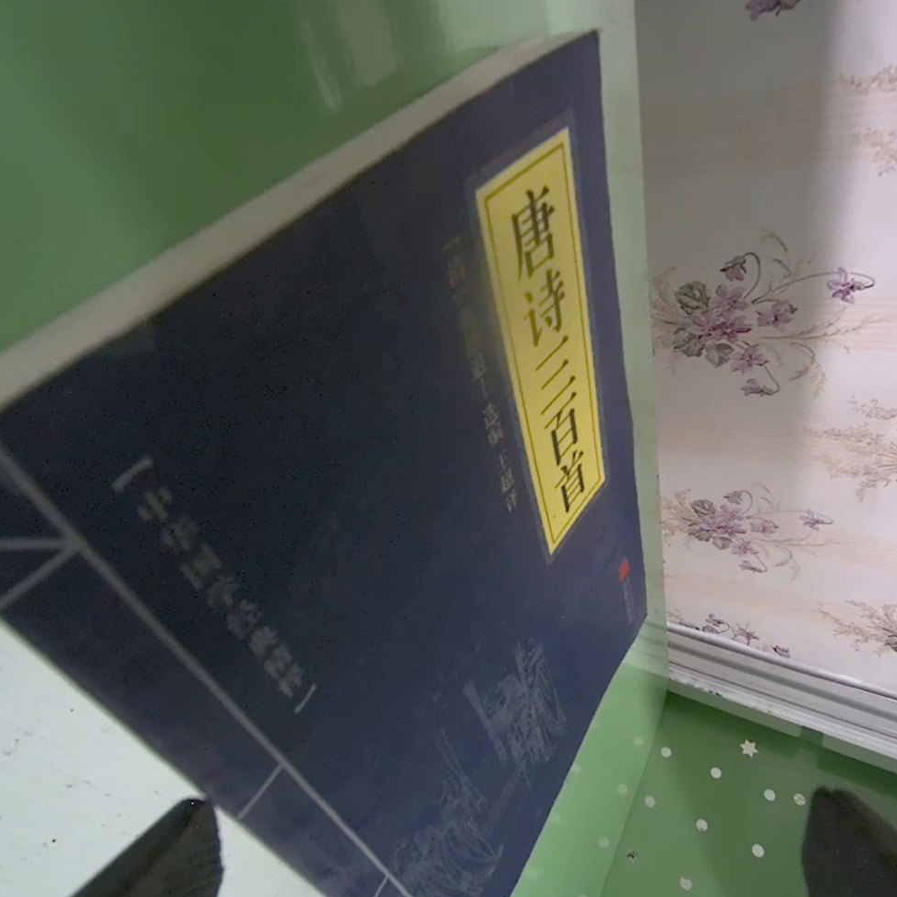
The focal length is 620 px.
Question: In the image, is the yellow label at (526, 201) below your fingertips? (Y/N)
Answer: N

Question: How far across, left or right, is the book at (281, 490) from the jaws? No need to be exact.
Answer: left: 3 cm

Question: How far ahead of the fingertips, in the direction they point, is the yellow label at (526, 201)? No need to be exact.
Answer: ~7 cm

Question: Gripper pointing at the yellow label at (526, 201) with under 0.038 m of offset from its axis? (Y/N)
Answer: N

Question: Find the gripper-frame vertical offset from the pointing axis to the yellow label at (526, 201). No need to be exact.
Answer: up: 8 cm

